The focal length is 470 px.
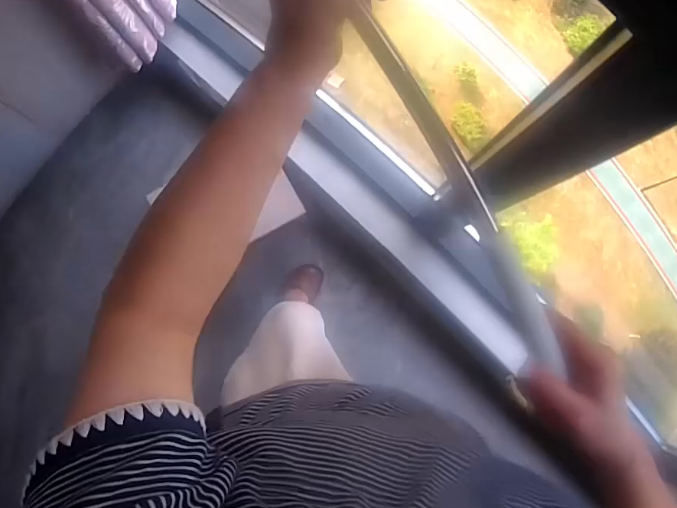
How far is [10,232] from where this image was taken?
3.859ft

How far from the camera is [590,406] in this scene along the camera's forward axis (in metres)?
0.27

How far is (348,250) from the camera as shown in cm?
123.0

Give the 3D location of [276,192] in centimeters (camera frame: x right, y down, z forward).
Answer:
(-12.6, -12.6, 96.0)

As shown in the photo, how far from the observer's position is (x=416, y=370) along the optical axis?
126.2 cm

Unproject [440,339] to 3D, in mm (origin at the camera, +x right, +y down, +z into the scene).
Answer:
(281, 233, 1262)

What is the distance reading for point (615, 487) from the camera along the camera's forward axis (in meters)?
0.28

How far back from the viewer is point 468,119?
988.7 cm

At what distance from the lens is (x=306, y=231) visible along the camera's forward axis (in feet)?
3.97

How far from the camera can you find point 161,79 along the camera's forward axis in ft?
4.18

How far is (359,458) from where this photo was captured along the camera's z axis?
0.817 feet
